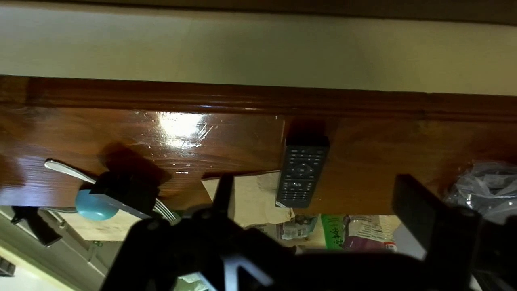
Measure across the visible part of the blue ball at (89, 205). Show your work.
True size ≈ 6.0 cm
Edge pixels: (76, 196), (109, 218)
Apparent size = sqrt((109 - 76)^2 + (218 - 196)^2) = 40 px
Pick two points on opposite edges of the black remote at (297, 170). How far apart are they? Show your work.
True size ≈ 5.3 cm
Edge pixels: (282, 168), (319, 174)
Apparent size = sqrt((319 - 282)^2 + (174 - 168)^2) = 37 px
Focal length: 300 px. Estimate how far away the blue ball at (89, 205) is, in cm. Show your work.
Depth = focal length * true size / apparent size = 300 * 6.0 / 40 = 45.0 cm
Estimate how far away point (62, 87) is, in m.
0.346
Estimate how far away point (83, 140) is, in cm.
39.0
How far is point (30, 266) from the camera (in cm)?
119.1
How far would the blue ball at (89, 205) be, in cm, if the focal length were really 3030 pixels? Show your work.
Depth = focal length * true size / apparent size = 3030 * 6.0 / 40 = 454.5 cm
